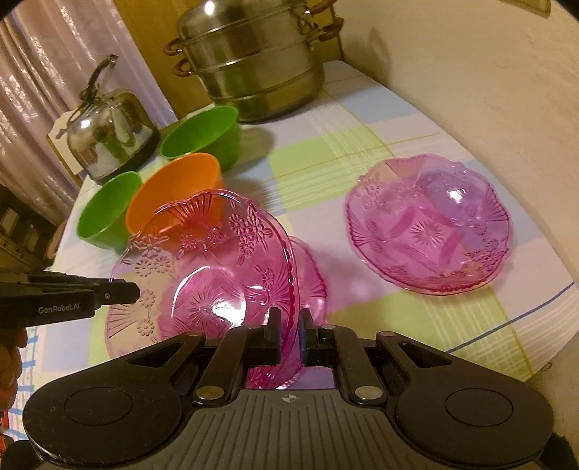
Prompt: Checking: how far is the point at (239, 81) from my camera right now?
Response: 41.6 centimetres

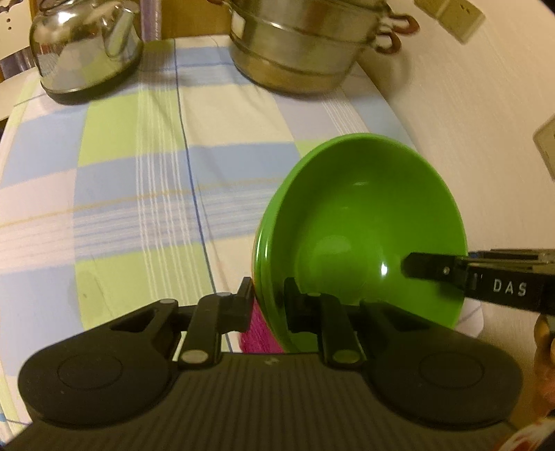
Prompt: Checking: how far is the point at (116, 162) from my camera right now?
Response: 32.8 centimetres

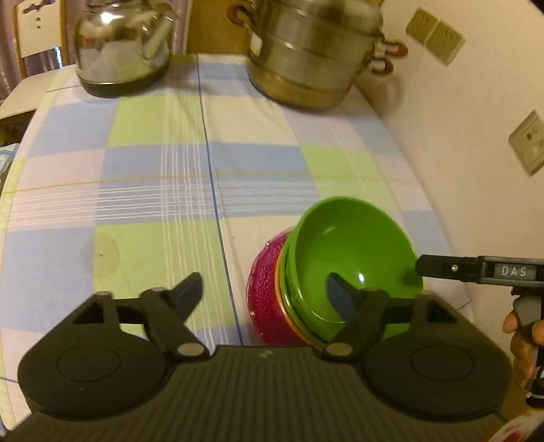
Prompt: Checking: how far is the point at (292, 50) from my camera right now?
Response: 39.1 centimetres

